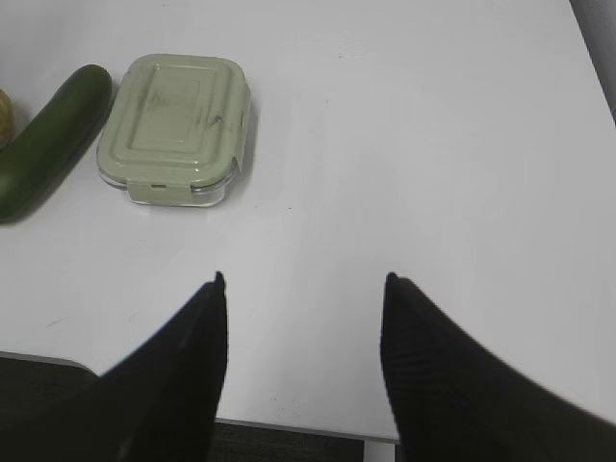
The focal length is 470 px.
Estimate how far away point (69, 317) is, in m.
0.337
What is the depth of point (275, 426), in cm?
30.5
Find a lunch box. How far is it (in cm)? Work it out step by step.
Position in the image: (174, 125)
Edges: (107, 123), (247, 137)
Size in the image = √((247 − 107)² + (137 − 123)²) = 141 px
Physical size ≈ 10.6 cm
Distance from the camera = focal length × physical size ÷ size in the image = 470 × 10.6 ÷ 141 = 35.3 cm
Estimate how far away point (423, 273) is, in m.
0.368
